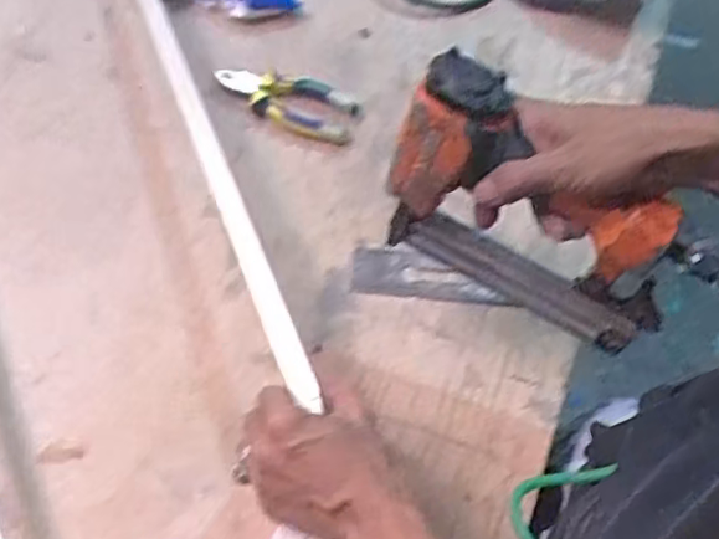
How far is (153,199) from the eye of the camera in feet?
2.45

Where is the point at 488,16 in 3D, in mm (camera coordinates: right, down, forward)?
(129, -252, 776)

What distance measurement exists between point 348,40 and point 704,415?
48.6 centimetres

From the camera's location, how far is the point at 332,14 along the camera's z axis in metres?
0.73

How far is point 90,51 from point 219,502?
1.545 feet

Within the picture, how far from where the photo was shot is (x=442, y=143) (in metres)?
0.51

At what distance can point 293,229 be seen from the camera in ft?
2.38

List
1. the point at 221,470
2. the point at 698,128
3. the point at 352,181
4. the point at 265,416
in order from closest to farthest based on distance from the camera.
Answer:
the point at 698,128
the point at 265,416
the point at 221,470
the point at 352,181

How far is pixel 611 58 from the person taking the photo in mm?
757

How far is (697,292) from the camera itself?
526 millimetres

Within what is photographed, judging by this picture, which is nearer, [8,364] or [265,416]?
[265,416]

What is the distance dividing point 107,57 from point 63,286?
0.24 m

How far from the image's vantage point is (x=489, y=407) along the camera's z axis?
26.49 inches

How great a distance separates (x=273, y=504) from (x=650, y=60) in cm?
55.0

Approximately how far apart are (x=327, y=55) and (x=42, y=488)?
1.568 ft

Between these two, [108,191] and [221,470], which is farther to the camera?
[108,191]

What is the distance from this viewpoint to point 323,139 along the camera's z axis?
75.6 cm

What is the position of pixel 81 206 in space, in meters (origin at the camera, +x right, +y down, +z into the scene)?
(-0.283, -0.064, 0.777)

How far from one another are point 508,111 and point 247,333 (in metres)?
0.33

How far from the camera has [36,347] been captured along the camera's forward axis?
2.354 ft

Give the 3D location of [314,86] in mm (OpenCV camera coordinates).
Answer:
(-45, -184, 774)

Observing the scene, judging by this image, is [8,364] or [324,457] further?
[8,364]

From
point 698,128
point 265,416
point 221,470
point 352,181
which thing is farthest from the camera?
point 352,181
